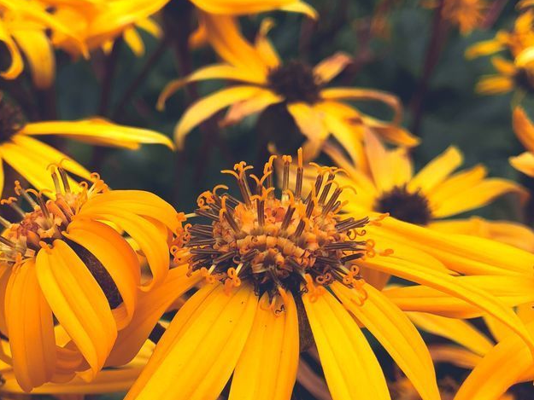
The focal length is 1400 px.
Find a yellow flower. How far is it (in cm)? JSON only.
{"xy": [265, 328], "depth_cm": 20.8}
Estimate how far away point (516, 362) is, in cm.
21.2
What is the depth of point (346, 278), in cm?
21.1
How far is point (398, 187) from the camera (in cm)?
31.5
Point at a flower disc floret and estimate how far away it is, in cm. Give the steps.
Position in the image: (276, 231)
Edge pixels: (184, 234), (366, 227)
Size in pixels = sqrt((366 - 184)^2 + (234 - 227)^2) = 182 px
Actual size ≈ 2.8 cm
Depth = focal length * actual size / size in pixels = 1400 * 2.8 / 182 = 21.5 cm
